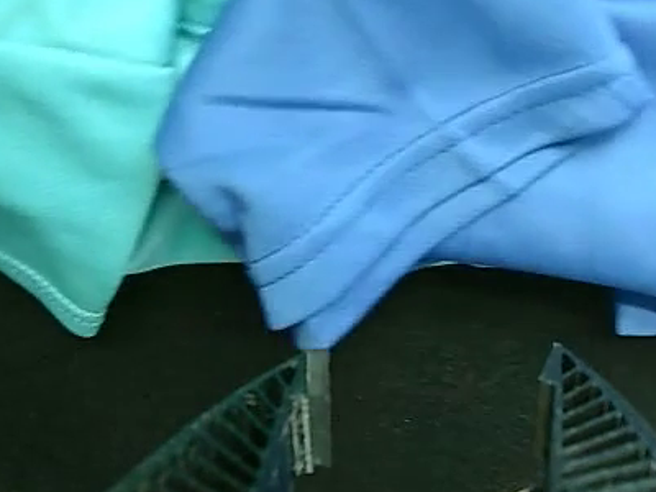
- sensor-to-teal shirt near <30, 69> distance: 6.0 inches.
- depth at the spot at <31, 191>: 6.5 inches.
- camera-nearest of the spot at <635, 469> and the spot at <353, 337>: The spot at <635, 469>.
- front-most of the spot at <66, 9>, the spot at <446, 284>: The spot at <66, 9>.
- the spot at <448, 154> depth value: 6.8 inches.
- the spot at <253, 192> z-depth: 6.4 inches.
